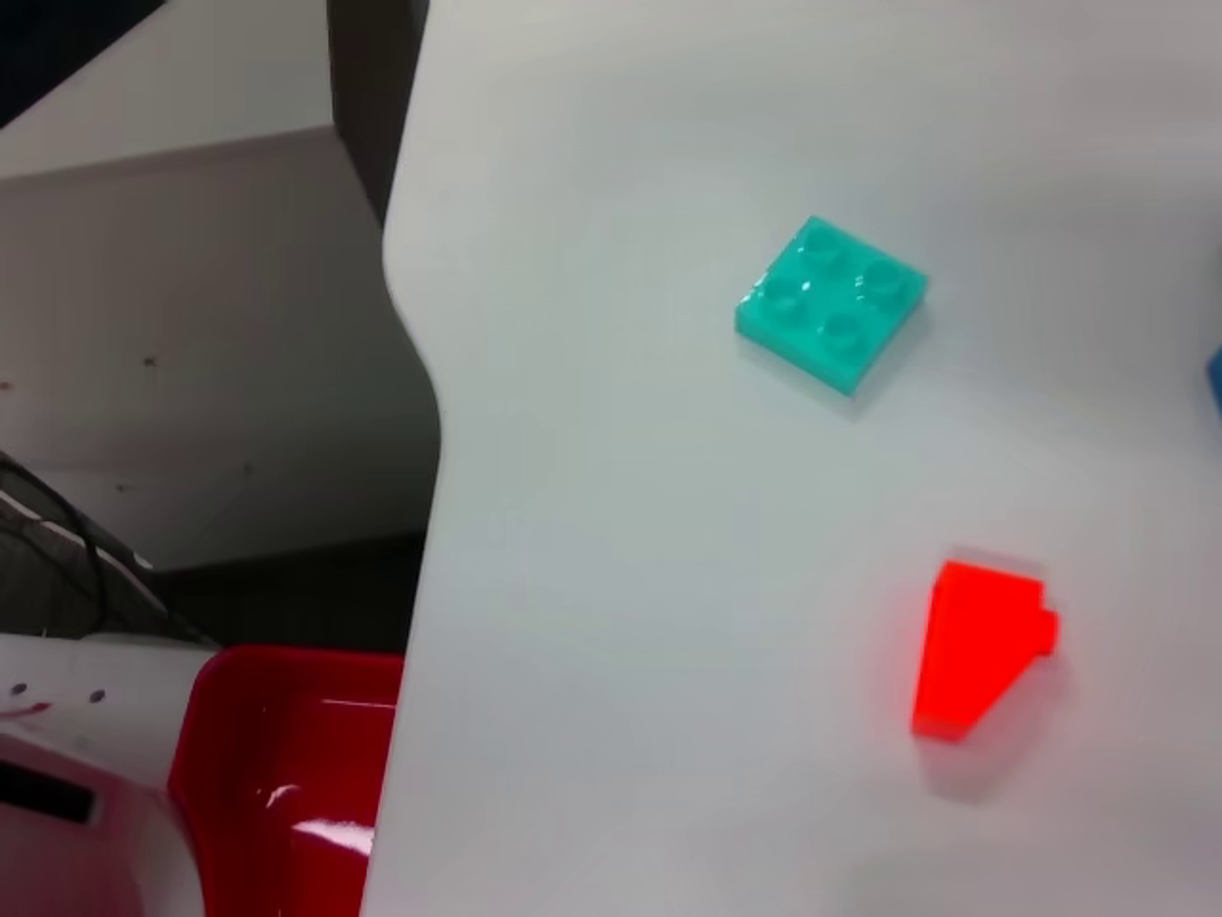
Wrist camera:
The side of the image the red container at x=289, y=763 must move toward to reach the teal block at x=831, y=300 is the right.
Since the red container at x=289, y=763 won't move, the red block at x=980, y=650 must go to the left in the image to meet it.
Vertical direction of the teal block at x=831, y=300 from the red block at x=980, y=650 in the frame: up
